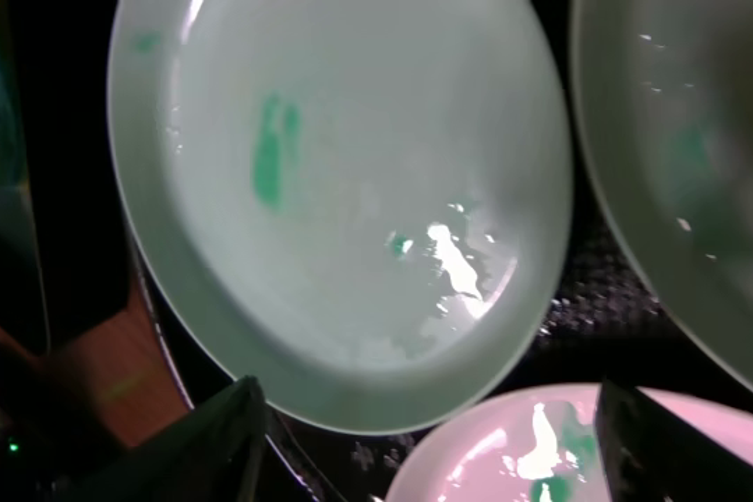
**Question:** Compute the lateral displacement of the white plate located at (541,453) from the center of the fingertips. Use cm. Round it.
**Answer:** I'd say 4 cm to the right.

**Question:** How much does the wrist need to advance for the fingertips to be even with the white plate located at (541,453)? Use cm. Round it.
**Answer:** 4 cm more.

